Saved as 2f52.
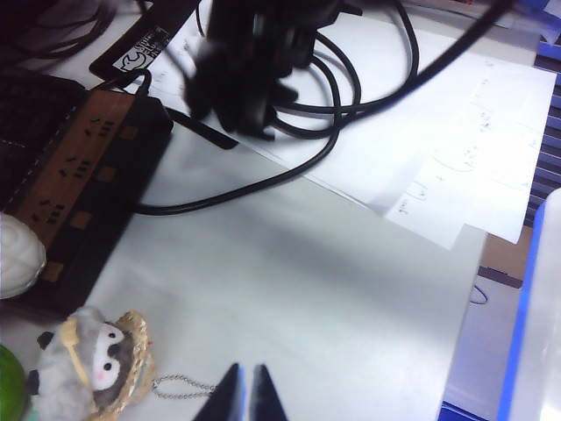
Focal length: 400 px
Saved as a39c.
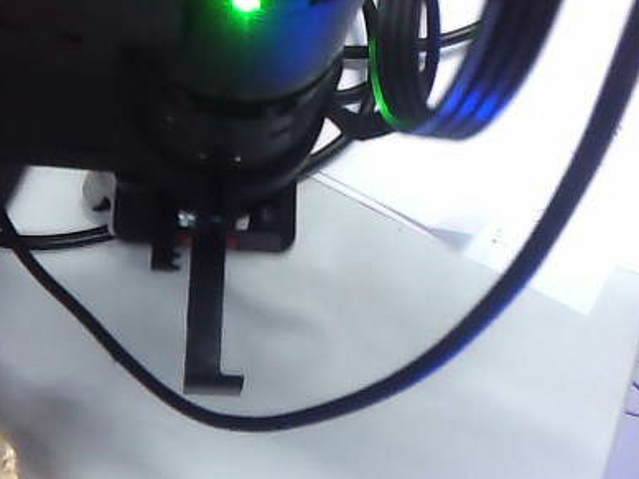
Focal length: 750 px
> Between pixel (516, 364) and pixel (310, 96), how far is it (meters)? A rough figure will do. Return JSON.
{"estimate_m": 0.18}
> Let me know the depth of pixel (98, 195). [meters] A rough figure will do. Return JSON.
{"estimate_m": 0.33}
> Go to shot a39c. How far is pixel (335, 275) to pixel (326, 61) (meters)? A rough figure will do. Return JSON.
{"estimate_m": 0.18}
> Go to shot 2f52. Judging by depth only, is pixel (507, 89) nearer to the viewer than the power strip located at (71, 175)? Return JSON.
{"estimate": false}
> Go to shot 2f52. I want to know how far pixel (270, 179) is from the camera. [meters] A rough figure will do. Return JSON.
{"estimate_m": 0.35}
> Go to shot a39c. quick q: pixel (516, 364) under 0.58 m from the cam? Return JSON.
{"estimate": true}
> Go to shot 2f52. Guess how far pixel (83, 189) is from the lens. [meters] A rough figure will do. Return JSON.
{"estimate_m": 0.31}
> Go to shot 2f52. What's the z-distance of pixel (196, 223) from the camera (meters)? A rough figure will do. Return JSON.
{"estimate_m": 0.34}
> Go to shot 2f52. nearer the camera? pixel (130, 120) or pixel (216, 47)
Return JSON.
{"estimate": "pixel (216, 47)"}
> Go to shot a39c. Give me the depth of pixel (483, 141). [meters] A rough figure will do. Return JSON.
{"estimate_m": 0.36}
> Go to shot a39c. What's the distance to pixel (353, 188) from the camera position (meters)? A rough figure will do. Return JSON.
{"estimate_m": 0.35}
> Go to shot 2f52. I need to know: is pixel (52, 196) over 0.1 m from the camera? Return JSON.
{"estimate": true}
